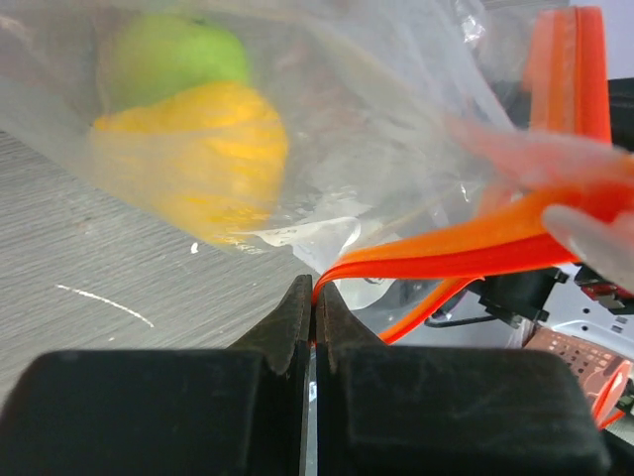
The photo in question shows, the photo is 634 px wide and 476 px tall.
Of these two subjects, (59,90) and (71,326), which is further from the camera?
(71,326)

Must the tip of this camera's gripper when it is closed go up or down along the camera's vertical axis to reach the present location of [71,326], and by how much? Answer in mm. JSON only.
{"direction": "down", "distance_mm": 45}

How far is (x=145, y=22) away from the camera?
0.754 feet

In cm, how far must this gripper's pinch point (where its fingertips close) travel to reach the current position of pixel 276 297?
24.0

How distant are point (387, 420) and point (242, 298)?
1.113 ft

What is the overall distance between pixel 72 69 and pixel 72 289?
0.468ft

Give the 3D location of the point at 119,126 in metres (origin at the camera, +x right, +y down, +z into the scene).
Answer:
(-0.128, -0.073, 0.250)

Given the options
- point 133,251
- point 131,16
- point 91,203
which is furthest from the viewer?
point 133,251

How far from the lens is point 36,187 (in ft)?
0.77

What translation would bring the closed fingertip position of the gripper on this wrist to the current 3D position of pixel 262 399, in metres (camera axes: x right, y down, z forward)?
(-0.003, -0.001, -0.110)

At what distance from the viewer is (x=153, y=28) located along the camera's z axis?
23.1cm

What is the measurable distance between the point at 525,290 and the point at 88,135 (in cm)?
45.0

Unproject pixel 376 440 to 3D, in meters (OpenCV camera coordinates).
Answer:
(0.005, 0.016, 0.030)

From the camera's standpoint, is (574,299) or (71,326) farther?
(574,299)

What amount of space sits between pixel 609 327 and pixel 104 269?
46.7cm

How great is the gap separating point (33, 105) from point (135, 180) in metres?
0.07

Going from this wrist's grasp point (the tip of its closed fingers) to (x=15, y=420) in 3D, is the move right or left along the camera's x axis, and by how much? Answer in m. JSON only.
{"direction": "left", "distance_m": 0.022}

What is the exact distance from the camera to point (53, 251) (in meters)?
0.25

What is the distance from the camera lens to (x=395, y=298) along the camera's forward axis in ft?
1.60

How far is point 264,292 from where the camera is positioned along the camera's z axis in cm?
37.2

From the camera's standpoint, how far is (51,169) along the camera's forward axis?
0.24m

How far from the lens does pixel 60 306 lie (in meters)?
0.27

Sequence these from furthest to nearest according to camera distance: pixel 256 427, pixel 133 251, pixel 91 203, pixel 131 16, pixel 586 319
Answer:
pixel 586 319 > pixel 133 251 > pixel 91 203 > pixel 131 16 > pixel 256 427

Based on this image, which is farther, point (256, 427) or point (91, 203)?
point (91, 203)

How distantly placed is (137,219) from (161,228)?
1.9cm

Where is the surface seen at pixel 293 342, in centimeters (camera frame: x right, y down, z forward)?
(-0.5, 2.2, 8.4)

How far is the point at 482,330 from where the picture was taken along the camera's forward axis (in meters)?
0.72
